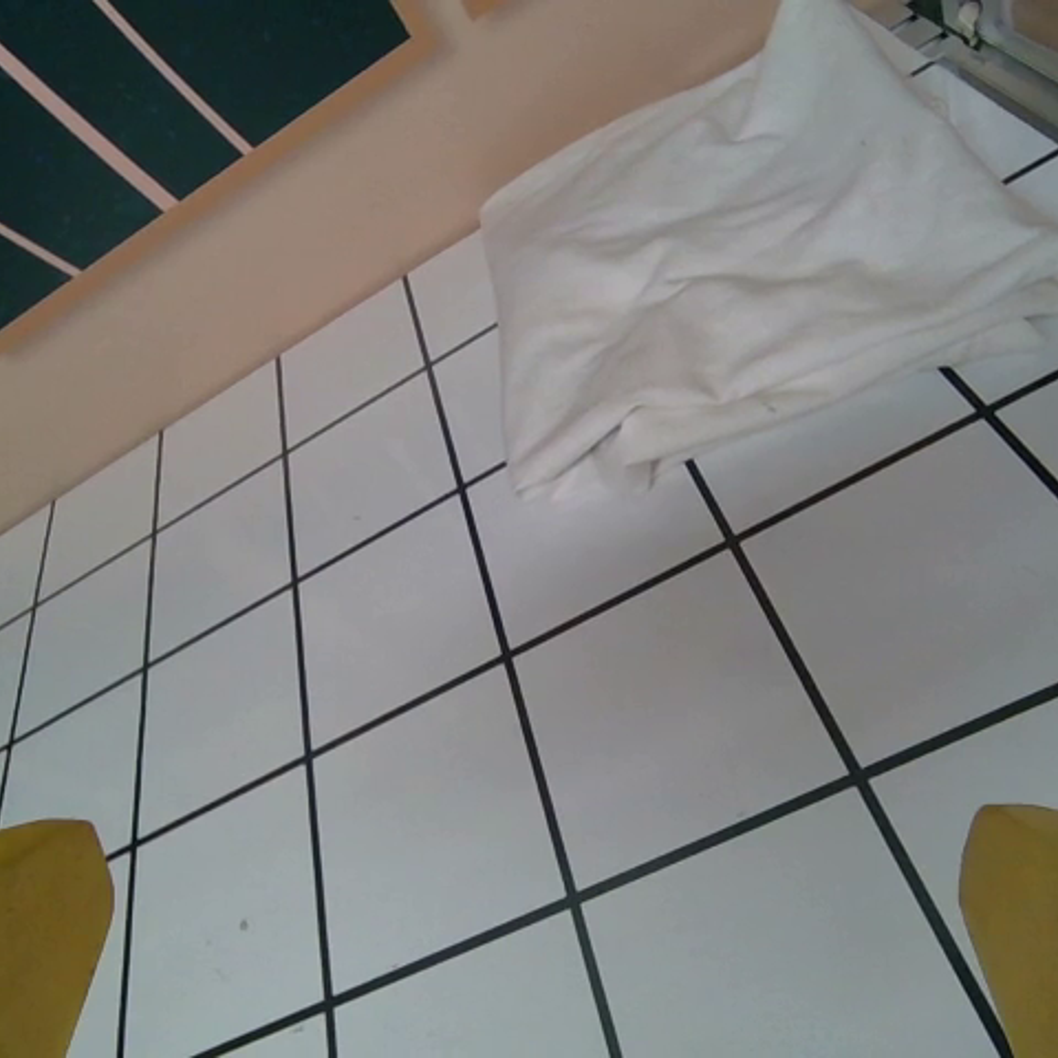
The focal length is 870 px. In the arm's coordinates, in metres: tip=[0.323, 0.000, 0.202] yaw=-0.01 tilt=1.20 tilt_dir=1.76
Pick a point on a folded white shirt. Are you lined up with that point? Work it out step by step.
Folded white shirt: at (776, 243)
Spot straight below the gripper: below the image
Gap right in the image ≈ 0.046 m
Gap up in the image ≈ 0.300 m
Image right, in the arm's axes = (cos(yaw), sin(yaw)) = (cos(-0.01), sin(-0.01)) = (1.000, -0.010)
Image up, in the arm's axes = (-sin(yaw), cos(yaw)) = (0.010, 1.000)
Move = gap right × image right + gap up × image up = 0.046 × (1.000, -0.010) + 0.300 × (0.010, 1.000) = (0.049, 0.300) m
Goal = tip + move = (0.323, 0.000) + (0.049, 0.300) = (0.372, 0.300) m
Distance to move = √(0.049² + 0.300²) = 0.304 m
Lined up (within 0.02 m)? 0.304 ≥ 0.02, so no
